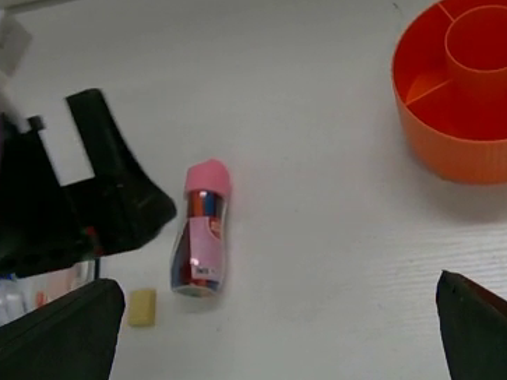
### If you push the eraser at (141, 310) toward the centre of the photo, on which side of it are you, right or left?
Left

### If the gripper's shell got scuffed by the eraser, which side, right or left in the camera's view, would the scuff most likely be on?
Left

